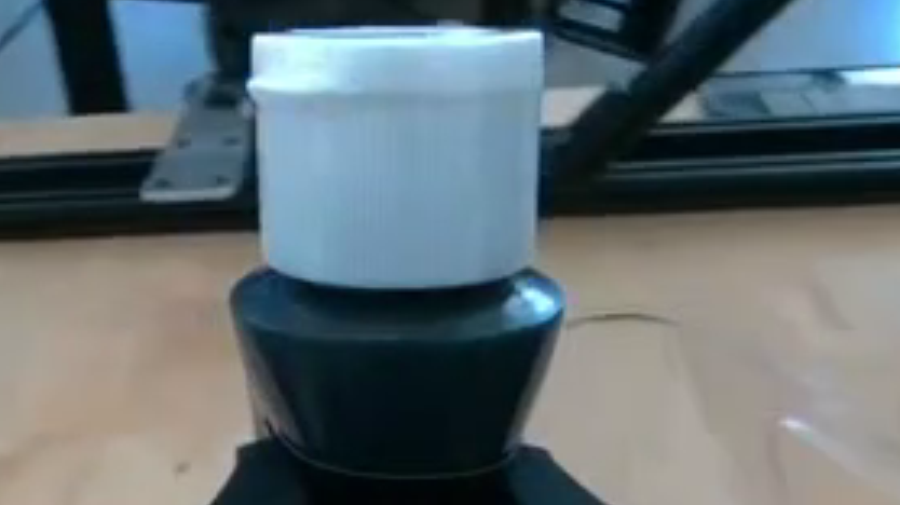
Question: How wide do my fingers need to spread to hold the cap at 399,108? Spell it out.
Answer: twenty-three millimetres

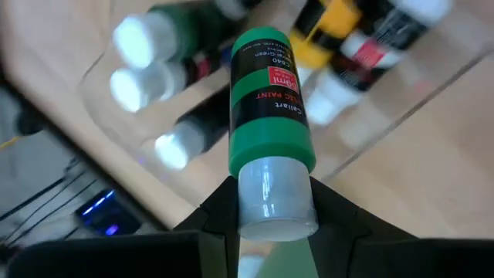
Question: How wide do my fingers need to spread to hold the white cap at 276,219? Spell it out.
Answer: twenty-four millimetres

